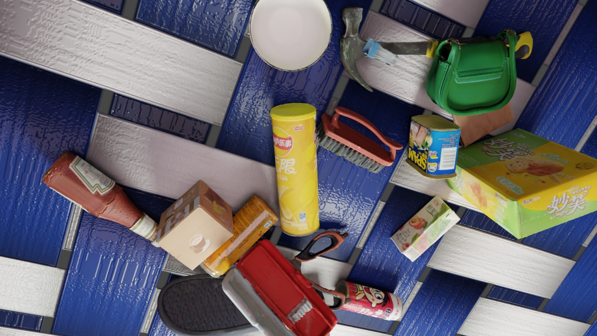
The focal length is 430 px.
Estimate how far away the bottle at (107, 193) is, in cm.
67.6
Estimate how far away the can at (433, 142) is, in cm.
71.4
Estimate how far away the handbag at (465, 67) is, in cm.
65.6
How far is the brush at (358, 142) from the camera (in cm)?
70.7
